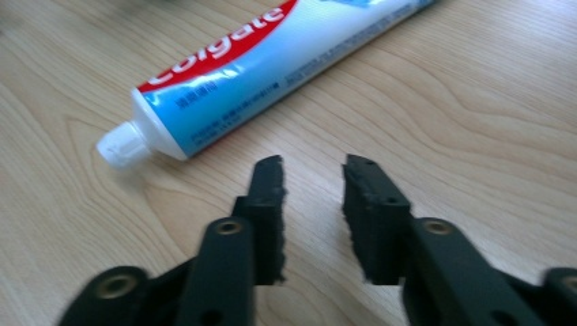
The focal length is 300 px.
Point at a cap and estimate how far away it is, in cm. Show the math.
Location: (121, 146)
Opposite edges: (104, 159), (142, 134)
Size in pixels = √((142 - 104)² + (159 - 134)²) = 45 px
Actual size ≈ 1.8 cm
Depth = focal length × actual size / size in pixels = 300 × 1.8 / 45 = 12.0 cm
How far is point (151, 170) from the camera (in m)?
0.148
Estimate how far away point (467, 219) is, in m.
0.121
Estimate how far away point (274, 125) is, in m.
0.151
